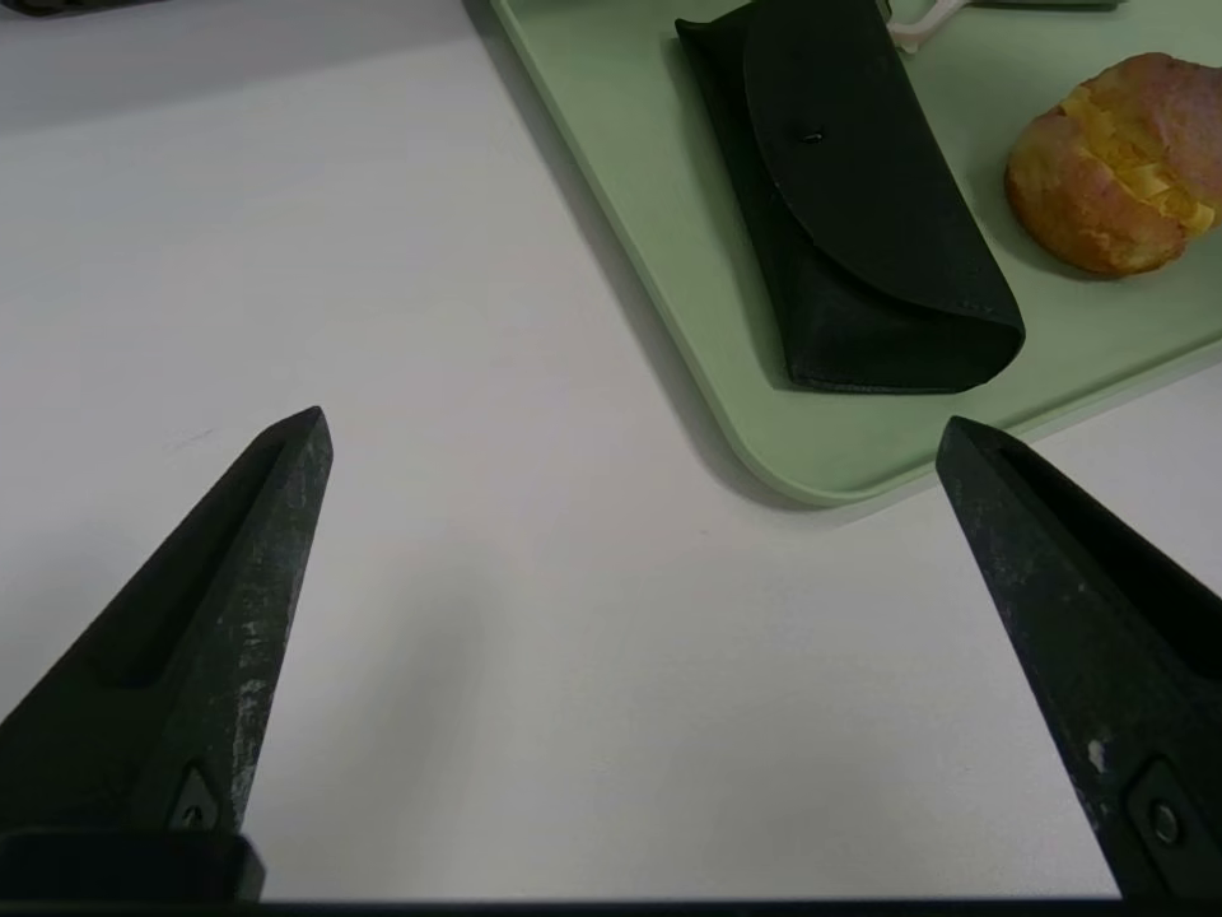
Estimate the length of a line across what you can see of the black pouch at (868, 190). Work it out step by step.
Physical span ~ 6.7 cm
Opposite edges: (746, 230), (946, 165)
Span in pixels = sqrt((946 - 746)**2 + (230 - 165)**2) = 210 px
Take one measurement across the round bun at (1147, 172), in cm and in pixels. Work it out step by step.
Physical span ~ 7.0 cm
Opposite edges: (1078, 84), (1199, 238)
Span in pixels = sqrt((1199 - 1078)**2 + (238 - 84)**2) = 196 px
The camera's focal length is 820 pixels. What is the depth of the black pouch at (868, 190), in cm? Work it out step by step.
Distance = focal length * physical span / span in pixels = 820 * 6.7 / 210 = 26.2 cm
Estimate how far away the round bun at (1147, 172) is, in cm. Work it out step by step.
Distance = focal length * physical span / span in pixels = 820 * 7.0 / 196 = 29.3 cm
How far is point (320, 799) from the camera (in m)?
0.205
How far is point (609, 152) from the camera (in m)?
0.298
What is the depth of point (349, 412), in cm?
24.7
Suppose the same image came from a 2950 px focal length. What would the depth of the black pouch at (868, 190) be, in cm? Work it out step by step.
Distance = focal length * physical span / span in pixels = 2950 * 6.7 / 210 = 94.1 cm
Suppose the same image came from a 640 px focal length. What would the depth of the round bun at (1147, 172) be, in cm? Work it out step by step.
Distance = focal length * physical span / span in pixels = 640 * 7.0 / 196 = 22.9 cm
